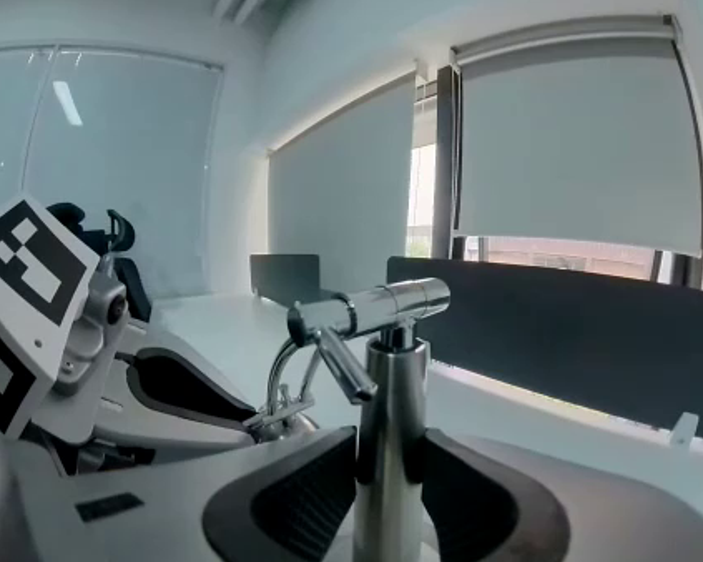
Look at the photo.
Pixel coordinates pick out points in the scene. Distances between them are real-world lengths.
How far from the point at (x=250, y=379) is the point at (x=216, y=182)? 154.6 cm
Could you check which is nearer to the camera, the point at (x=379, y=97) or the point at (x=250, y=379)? the point at (x=250, y=379)
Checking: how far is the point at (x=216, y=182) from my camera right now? 159.3 cm
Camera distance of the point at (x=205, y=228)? 158.5 cm
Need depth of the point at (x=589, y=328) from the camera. 29.4 cm
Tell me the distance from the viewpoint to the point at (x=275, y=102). 134.6 cm
